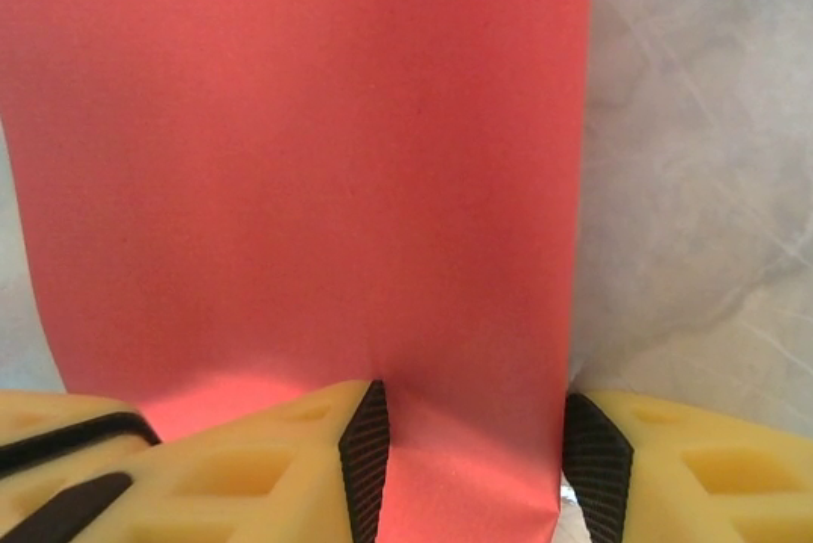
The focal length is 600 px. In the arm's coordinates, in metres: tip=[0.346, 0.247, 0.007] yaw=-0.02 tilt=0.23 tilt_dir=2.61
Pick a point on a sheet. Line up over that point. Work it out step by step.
Sheet: pixel (302, 123)
Spot straight below the gripper: (485, 409)
Error right in the image ~ -0.023 m
Error up in the image ~ 0.046 m
Image right, in the arm's axes = (cos(yaw), sin(yaw)) = (cos(-0.02), sin(-0.02)) = (1.000, -0.020)
Image up, in the arm's axes = (-sin(yaw), cos(yaw)) = (0.020, 1.000)
Move = error right * image right + error up * image up = -0.023 * (1.000, -0.020) + 0.046 * (0.020, 1.000) = (-0.022, 0.046) m
Target = tip + move = (0.346, 0.247) + (-0.022, 0.046) = (0.324, 0.293) m
Length of the move = sqrt((-0.022)**2 + 0.046**2) = 0.051 m
Lined up before moving (within 0.02 m)? 0.051 >= 0.02, so no
